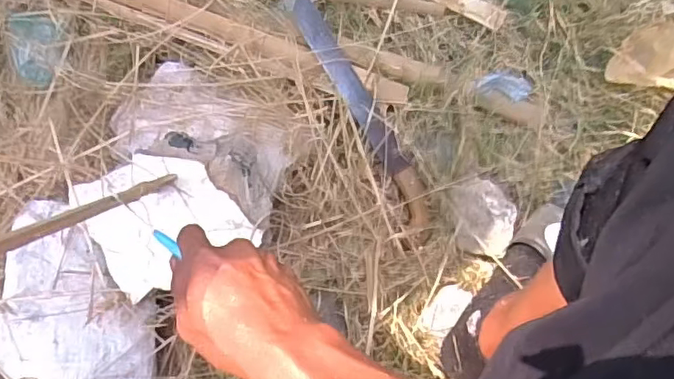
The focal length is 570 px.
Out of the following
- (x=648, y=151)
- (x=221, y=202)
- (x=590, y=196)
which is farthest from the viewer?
(x=221, y=202)

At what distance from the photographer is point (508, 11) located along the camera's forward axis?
2.280 ft

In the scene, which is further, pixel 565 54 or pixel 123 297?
pixel 565 54

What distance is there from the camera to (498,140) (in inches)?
26.78

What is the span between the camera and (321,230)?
0.638 meters

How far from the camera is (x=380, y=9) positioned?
710 millimetres

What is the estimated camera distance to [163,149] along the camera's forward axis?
0.565 meters

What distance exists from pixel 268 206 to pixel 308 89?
0.535 ft

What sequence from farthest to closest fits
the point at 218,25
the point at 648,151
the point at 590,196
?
the point at 218,25 → the point at 590,196 → the point at 648,151

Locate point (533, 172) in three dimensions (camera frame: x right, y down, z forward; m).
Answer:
(0.231, -0.020, 0.669)

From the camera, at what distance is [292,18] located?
66.8 cm

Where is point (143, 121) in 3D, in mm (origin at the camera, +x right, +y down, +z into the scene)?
(-208, -73, 624)

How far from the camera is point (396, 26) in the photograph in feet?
2.316

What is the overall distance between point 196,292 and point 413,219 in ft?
1.239

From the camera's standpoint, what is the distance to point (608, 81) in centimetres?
64.0

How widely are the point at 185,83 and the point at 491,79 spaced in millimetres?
355

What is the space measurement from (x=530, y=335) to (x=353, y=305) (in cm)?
30.4

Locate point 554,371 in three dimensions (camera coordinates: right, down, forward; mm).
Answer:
(130, 108, 343)

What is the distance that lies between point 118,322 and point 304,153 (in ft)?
0.831

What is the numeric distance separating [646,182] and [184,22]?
517 millimetres

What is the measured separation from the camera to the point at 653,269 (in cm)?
29.7

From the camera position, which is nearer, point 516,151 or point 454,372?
point 454,372

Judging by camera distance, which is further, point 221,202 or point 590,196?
point 221,202
